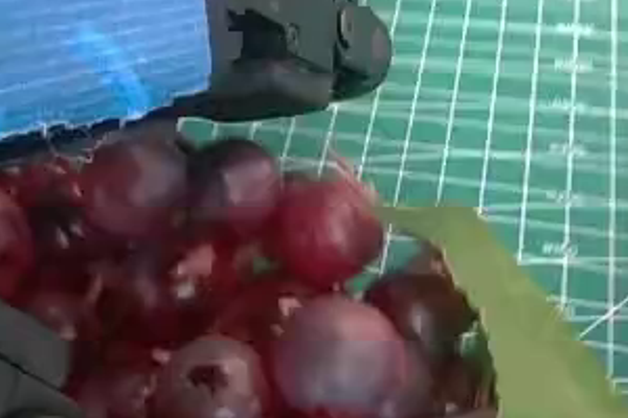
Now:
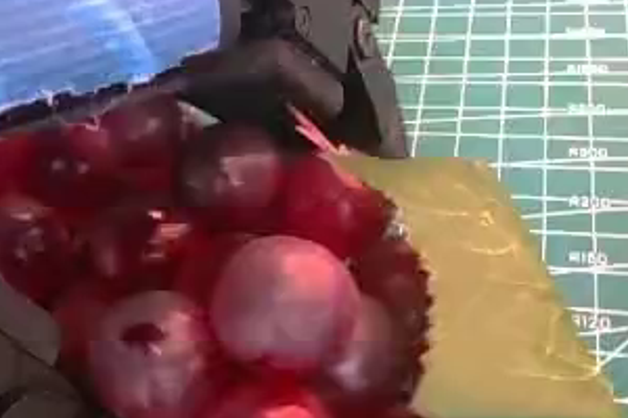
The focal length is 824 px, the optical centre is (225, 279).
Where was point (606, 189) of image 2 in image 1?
[581, 186]
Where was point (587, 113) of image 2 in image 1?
[568, 110]
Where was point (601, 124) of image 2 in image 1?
[581, 122]
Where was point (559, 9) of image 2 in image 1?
[549, 0]
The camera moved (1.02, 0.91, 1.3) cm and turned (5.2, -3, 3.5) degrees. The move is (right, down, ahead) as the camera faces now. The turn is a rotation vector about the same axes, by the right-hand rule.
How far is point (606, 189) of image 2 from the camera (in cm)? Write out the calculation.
Same point in image 1: (581, 186)
Lens distortion: small
Without the rotation = (581, 186) rotated by (-5.2, 3, -3.5) degrees = (626, 237)
Shift in y = 237 − 189 = 48 px
Pixels from centre = 237 − 279 = -42 px
Depth = (focal length × move down − pixels from centre × move ahead) / shift = (824 × 0.91 − (-42) × 1.3) / 48 = (749.84 − (-54.6)) / 48 = 804.44 / 48 = 16.8 cm
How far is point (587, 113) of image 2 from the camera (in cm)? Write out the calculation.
Same point in image 1: (568, 110)
Lens distortion: small
Without the rotation = (568, 110) rotated by (-5.2, 3, -3.5) degrees = (605, 162)
Shift in y = 162 − 113 = 49 px
Pixels from centre = 162 − 279 = -117 px
Depth = (focal length × move down − pixels from centre × move ahead) / shift = (824 × 0.91 − (-117) × 1.3) / 49 = (749.84 − (-152.1)) / 49 = 901.94 / 49 = 18.4 cm
